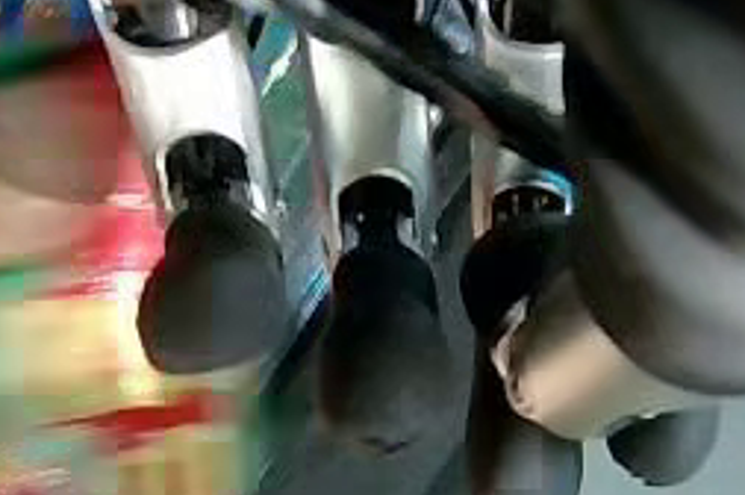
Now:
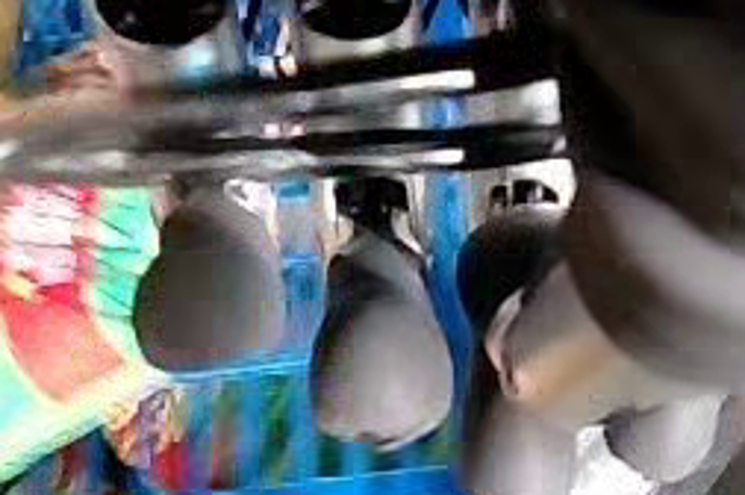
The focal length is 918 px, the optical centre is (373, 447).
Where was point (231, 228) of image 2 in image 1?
moved
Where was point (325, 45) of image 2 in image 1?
moved
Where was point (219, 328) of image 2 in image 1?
moved
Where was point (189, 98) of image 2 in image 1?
moved
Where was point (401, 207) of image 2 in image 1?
on the gripper
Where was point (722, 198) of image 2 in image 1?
on the gripper
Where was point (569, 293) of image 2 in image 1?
on the gripper
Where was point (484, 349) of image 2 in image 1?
on the gripper
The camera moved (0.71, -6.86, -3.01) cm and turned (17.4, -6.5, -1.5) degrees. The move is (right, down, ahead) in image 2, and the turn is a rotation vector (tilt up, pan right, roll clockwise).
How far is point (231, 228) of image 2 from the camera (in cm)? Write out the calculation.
Same point in image 1: it moved, so can't triangulate
Depth: about 12.4 cm
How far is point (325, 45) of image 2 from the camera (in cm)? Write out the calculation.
Same point in image 1: it moved, so can't triangulate
Depth: about 11.5 cm
